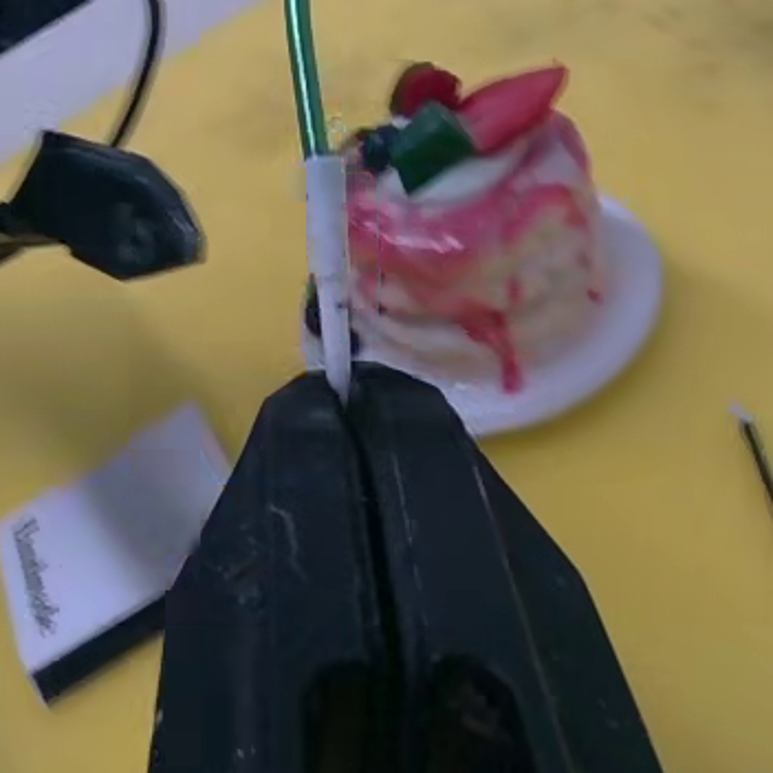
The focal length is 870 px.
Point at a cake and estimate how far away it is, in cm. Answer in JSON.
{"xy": [474, 199], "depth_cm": 24.2}
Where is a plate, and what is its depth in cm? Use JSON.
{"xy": [558, 386], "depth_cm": 25.9}
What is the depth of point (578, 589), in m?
0.066
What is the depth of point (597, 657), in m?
0.061
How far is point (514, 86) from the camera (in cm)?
24.4
